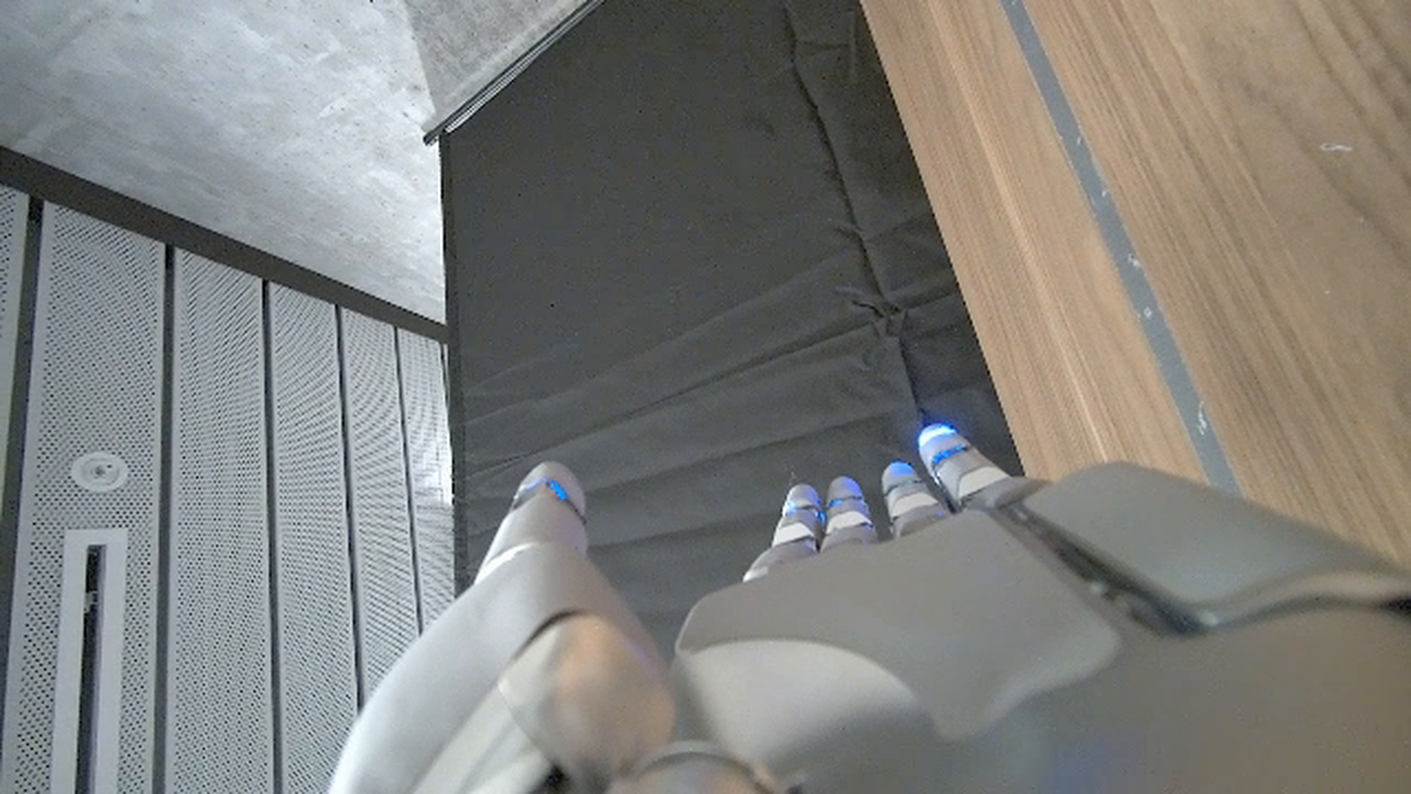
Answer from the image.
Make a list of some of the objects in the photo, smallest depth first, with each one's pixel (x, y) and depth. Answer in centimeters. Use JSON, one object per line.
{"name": "wooden panel", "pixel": [1070, 362], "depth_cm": 31.2}
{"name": "black fabric curtain", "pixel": [697, 263], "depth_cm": 74.5}

